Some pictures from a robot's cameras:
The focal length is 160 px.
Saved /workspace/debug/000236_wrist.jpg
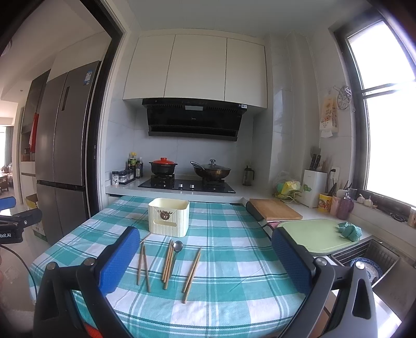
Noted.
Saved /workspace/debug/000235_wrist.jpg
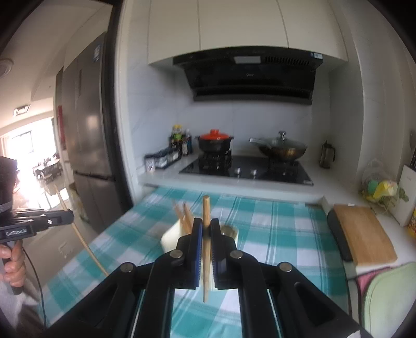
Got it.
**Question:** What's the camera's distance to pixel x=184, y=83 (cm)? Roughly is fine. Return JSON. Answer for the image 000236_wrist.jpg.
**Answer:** {"answer_cm": 115}

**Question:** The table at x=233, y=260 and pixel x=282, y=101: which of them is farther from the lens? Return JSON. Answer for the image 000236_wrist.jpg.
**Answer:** {"answer": "pixel x=282, y=101"}

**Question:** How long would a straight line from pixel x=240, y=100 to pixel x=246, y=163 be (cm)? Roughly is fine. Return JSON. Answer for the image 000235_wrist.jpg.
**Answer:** {"answer_cm": 50}

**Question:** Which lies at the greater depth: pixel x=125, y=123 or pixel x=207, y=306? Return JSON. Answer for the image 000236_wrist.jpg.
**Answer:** {"answer": "pixel x=125, y=123"}

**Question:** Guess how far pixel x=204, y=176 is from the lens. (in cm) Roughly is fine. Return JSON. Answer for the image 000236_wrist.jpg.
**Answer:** {"answer_cm": 132}

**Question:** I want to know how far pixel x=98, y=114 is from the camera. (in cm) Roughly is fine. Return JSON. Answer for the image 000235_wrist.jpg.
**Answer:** {"answer_cm": 81}

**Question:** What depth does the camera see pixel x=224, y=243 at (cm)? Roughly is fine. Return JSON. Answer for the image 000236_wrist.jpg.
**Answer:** {"answer_cm": 60}

